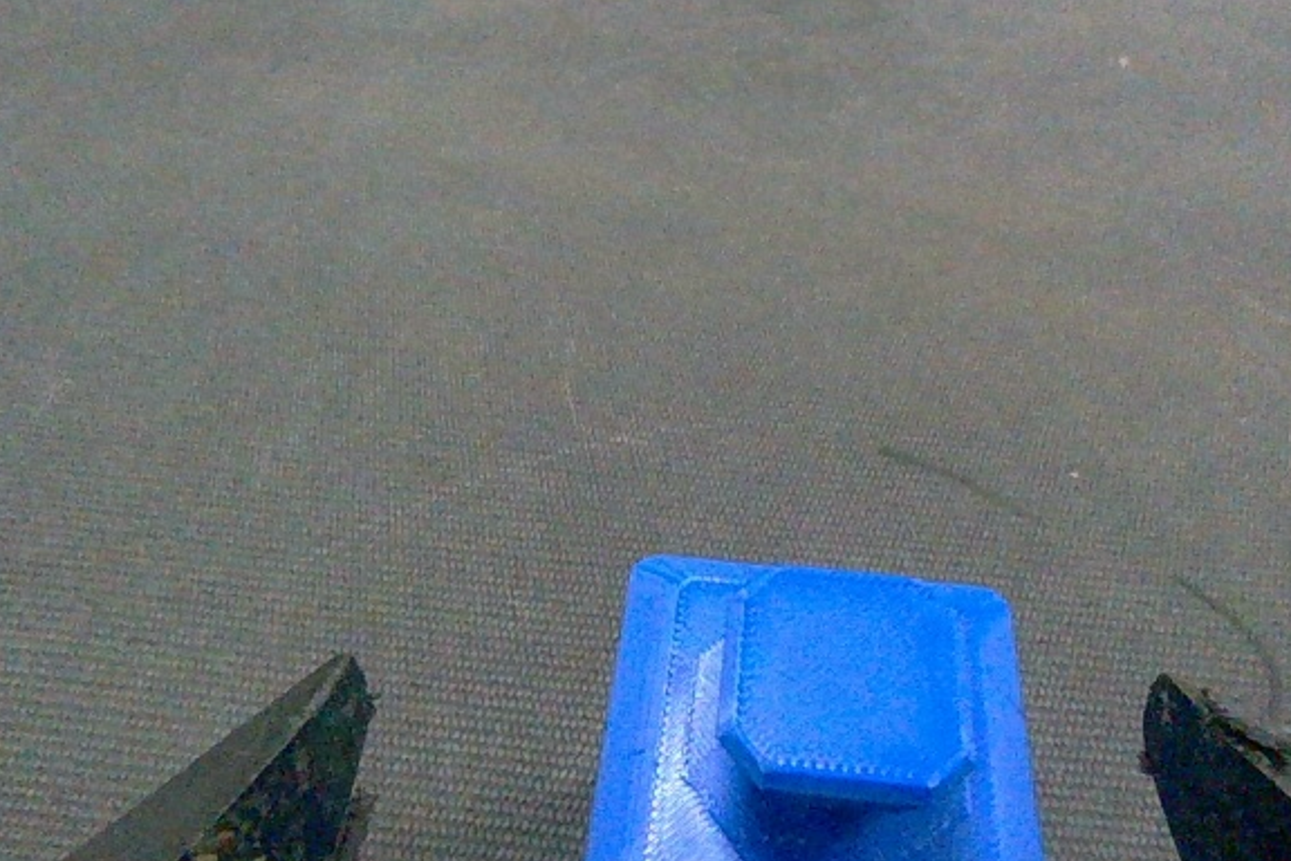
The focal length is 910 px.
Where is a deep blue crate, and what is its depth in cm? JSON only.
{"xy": [812, 841], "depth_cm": 8.3}
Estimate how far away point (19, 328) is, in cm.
24.4
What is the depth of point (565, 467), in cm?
21.6
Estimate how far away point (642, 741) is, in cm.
9.1
